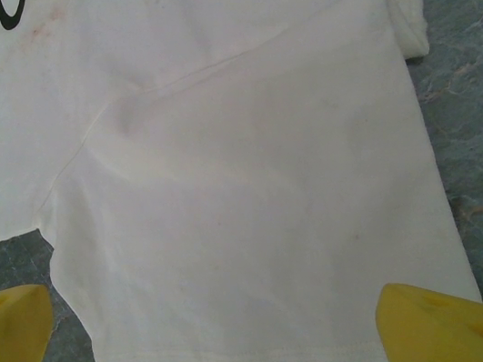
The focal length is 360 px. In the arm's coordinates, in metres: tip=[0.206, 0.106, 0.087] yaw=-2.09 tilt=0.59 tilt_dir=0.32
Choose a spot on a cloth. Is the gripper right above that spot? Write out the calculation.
Cloth: at (199, 119)
Spot straight below the gripper: (287, 234)
Gap right in the image: about -0.044 m
Gap up in the image: about 0.052 m
Image right, in the arm's axes = (cos(yaw), sin(yaw)) = (cos(-2.09), sin(-2.09)) = (-0.496, -0.868)
Image up, in the arm's axes = (-sin(yaw), cos(yaw)) = (0.868, -0.496)
Move = gap right * image right + gap up * image up = -0.044 * (-0.496, -0.868) + 0.052 * (0.868, -0.496) = (0.067, 0.012) m
New position = tip + move = (0.206, 0.106) + (0.067, 0.012) = (0.273, 0.118) m
Length of the move = sqrt(0.067^2 + 0.012^2) = 0.068 m
Lined up (within 0.02 m)? 0.068 >= 0.02, so no
